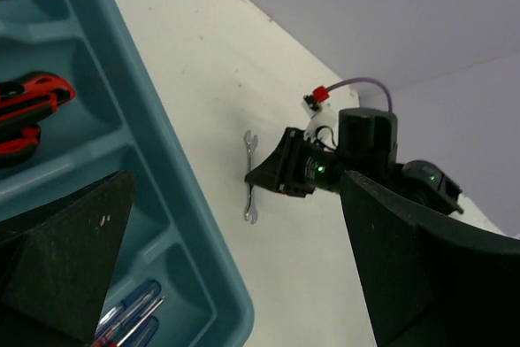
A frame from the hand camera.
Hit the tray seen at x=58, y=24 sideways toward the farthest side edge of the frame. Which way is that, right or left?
Right

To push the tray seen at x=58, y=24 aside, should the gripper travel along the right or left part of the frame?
Left

